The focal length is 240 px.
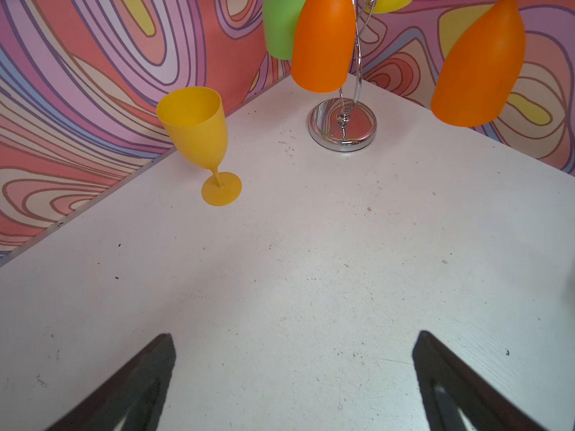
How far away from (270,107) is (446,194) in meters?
0.417

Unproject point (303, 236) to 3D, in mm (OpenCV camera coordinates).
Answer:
(27, 32, 403)

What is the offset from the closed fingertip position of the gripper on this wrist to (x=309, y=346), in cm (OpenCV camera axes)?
(2.9, 11.3, 22.6)

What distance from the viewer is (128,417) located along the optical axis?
0.077 m

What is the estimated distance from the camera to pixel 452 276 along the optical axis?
360 mm

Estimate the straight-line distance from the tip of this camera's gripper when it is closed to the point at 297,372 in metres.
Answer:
0.253

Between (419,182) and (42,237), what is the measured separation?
69.2 centimetres

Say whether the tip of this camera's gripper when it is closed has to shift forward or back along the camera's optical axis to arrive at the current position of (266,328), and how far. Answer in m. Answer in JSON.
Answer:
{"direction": "forward", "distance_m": 0.239}

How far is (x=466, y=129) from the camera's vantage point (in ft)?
1.696

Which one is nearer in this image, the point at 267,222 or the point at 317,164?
the point at 267,222

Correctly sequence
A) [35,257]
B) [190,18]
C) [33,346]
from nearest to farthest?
[33,346], [35,257], [190,18]

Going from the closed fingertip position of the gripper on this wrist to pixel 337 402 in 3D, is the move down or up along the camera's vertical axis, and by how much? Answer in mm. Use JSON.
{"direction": "down", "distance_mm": 159}

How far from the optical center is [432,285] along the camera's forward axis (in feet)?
1.164

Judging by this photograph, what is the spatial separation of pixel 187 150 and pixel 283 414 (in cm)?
33.3

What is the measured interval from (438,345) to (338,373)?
264 mm

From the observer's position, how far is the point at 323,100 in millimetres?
587

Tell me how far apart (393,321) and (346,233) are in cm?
13.7

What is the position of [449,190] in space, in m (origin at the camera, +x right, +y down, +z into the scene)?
(0.298, -0.044, 0.439)

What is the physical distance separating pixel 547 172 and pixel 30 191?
925 millimetres

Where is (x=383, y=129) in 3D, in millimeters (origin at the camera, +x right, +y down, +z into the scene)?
(212, -178, 527)

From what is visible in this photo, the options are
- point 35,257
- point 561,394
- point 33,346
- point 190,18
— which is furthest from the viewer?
point 190,18

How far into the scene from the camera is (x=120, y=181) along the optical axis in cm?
49.7

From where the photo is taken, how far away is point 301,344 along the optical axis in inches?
12.74

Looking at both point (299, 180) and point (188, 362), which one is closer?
point (188, 362)

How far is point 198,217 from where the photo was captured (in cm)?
42.9

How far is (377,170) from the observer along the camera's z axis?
469mm

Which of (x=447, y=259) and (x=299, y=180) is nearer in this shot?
(x=447, y=259)
